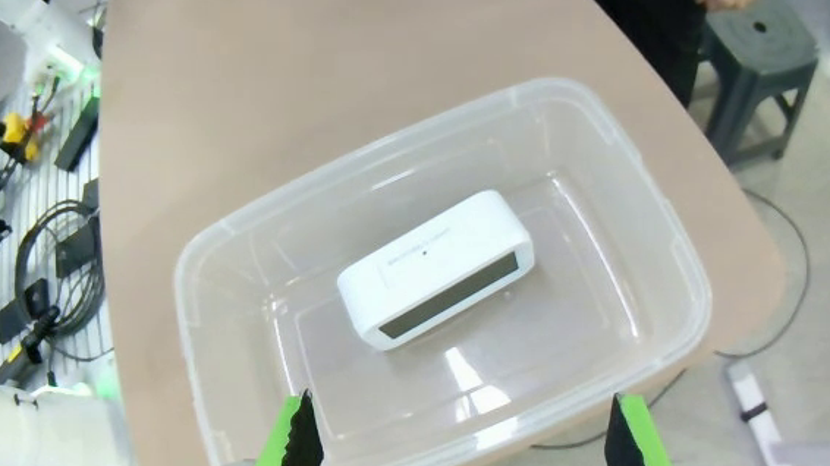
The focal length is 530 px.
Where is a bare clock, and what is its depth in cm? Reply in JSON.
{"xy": [434, 268], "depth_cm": 35.2}
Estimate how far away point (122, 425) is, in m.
0.583
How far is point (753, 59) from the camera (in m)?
0.965
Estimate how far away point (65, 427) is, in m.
0.502
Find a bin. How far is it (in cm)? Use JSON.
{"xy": [228, 271], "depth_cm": 39.8}
